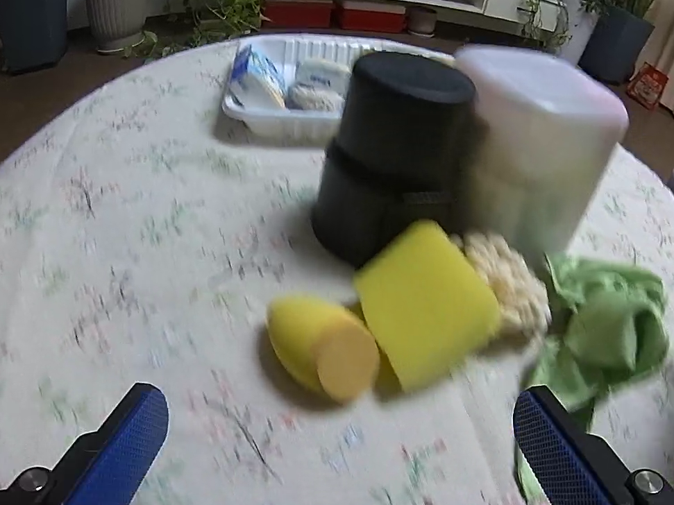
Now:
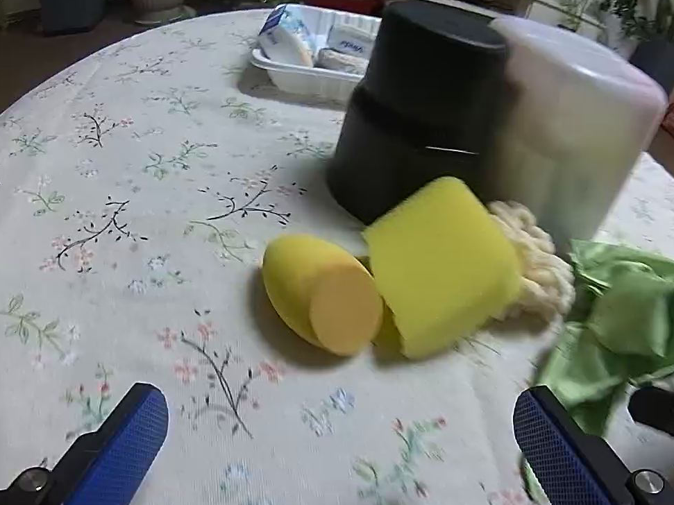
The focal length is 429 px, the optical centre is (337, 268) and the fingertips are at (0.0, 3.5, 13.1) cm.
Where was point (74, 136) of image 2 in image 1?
[66, 206]
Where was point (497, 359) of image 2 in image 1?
[485, 381]
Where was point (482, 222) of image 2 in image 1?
[459, 264]
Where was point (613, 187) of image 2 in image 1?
[582, 203]
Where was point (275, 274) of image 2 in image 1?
[281, 337]
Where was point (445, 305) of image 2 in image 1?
[434, 347]
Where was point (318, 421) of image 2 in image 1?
[335, 458]
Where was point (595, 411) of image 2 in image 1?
[578, 417]
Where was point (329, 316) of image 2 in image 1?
[333, 370]
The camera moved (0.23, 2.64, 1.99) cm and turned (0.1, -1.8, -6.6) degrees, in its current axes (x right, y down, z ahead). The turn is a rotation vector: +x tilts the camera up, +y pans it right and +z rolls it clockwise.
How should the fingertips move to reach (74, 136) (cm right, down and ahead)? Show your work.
In image 1: (66, 206)
Lens distortion: too large to triangulate
Depth ≈ 24.5 cm
Right of the camera ≈ -18.1 cm
Down from the camera ≈ -9.1 cm
Offset = (right, down, depth) − fingertips = (-18.1, -9.1, 24.5) − (0.0, 3.5, 13.1) = (-18.1, -12.6, 11.4) cm
Between the fingers? no
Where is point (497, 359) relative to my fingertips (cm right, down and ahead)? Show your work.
In image 1: (485, 381)
Lens distortion: too large to triangulate
Depth ≈ 19.3 cm
Right of the camera ≈ 7.7 cm
Down from the camera ≈ 4.4 cm
Offset = (right, down, depth) − fingertips = (7.7, 4.4, 19.3) − (0.0, 3.5, 13.1) = (7.7, 0.9, 6.2) cm
Between the fingers? no
